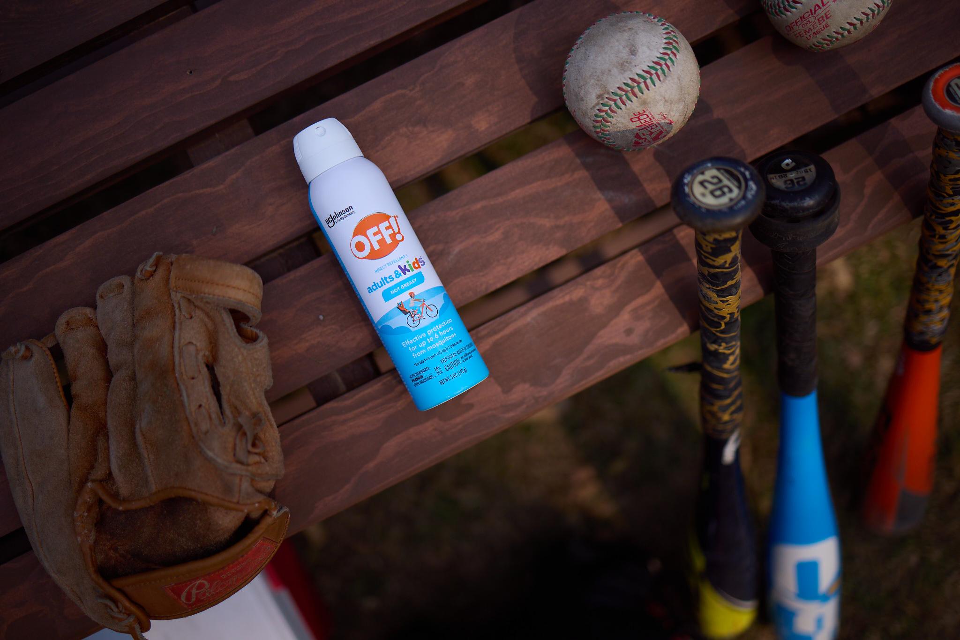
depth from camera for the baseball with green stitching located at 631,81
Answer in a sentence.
The baseball with green stitching located at 631,81 sits 39.3 centimetres from the camera.

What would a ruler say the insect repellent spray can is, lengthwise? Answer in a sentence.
The object referred to as the insect repellent spray can is roughly 17.0 centimetres long.

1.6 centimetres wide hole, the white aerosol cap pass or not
no

